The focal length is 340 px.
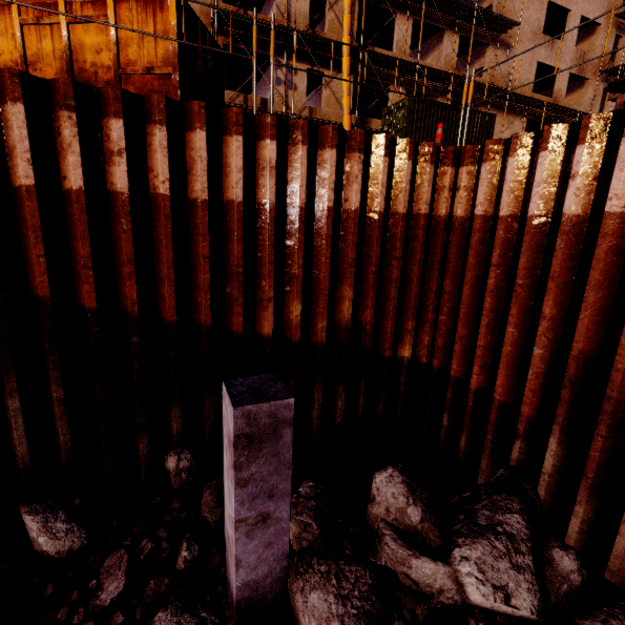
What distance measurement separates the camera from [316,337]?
6.10m

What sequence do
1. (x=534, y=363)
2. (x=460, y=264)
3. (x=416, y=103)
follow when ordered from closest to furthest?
(x=534, y=363) → (x=460, y=264) → (x=416, y=103)

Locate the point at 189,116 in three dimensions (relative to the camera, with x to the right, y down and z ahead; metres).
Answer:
(-1.67, -2.67, 4.51)

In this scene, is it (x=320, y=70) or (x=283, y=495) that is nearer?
(x=283, y=495)

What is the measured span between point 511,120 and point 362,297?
29.0 meters

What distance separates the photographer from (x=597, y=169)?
4.43 m

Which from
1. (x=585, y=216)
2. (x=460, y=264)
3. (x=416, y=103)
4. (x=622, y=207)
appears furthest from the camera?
(x=416, y=103)

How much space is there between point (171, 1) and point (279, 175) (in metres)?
2.82

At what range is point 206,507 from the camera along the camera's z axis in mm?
4951

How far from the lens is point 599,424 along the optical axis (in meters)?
4.49

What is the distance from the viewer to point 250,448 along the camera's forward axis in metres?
3.23

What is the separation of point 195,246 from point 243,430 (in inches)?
116

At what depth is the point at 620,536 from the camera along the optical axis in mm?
4359

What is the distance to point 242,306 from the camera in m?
5.36

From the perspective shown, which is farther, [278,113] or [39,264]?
[278,113]

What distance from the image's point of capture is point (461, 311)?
254 inches

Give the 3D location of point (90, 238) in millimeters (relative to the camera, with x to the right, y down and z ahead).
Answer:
(-2901, -967, 4349)

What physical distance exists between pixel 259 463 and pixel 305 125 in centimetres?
467

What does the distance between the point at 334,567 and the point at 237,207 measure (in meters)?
4.70

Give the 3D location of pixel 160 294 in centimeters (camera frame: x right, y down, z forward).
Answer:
(-225, -27, 492)

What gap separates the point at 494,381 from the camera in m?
6.01

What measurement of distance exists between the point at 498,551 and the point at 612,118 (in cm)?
539

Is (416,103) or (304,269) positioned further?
(416,103)
